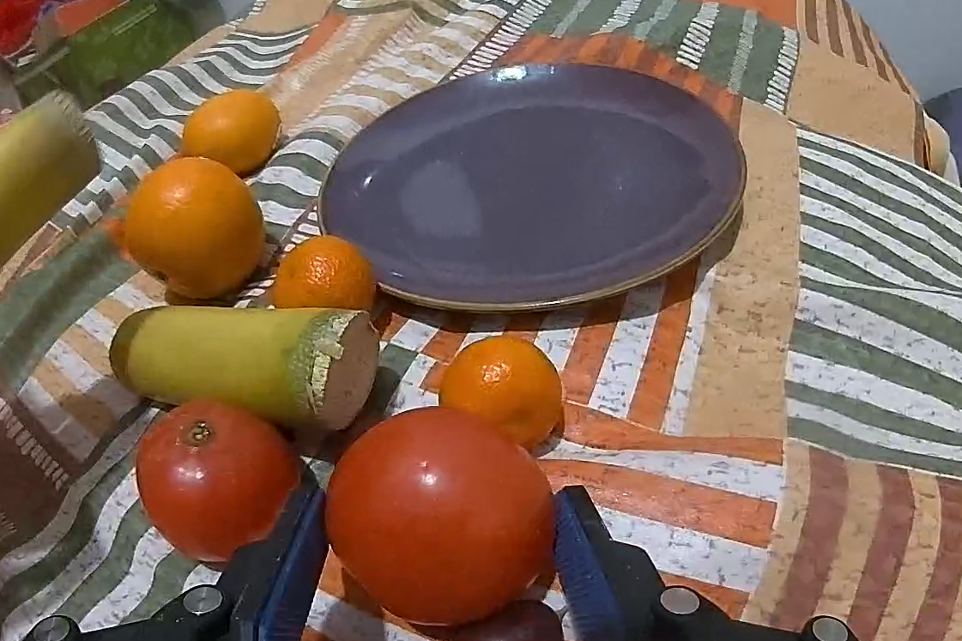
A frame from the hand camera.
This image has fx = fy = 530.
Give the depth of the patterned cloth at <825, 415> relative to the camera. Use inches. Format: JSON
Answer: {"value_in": 5.4}
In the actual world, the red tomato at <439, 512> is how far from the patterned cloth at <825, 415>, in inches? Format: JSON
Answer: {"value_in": 5.2}
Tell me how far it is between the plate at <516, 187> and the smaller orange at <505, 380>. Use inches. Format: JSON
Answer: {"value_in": 4.7}
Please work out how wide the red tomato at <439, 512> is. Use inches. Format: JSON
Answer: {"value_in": 1.7}
